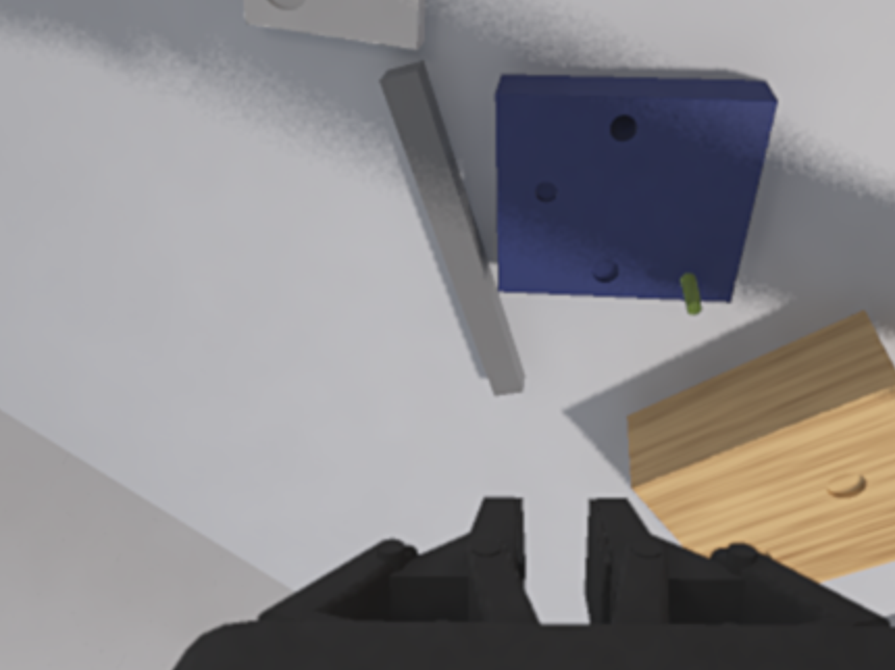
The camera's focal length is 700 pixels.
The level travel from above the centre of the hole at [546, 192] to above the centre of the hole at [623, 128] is 1.6 inches.
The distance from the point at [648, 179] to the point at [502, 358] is 4.8 inches.
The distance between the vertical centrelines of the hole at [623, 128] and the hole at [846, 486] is 7.9 inches.
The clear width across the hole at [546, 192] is 0.4 inches.
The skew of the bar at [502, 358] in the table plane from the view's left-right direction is 72 degrees.
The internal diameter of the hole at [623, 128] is 0.4 inches.
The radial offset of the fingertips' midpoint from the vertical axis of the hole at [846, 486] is 8.0 inches.
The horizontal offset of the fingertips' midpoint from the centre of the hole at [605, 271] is 2.1 inches.
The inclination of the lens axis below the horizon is 52 degrees.
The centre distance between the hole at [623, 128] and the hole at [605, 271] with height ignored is 2.5 inches.
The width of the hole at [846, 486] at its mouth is 0.7 inches.
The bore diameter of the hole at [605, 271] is 0.5 inches.
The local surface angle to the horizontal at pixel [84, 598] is 90 degrees.
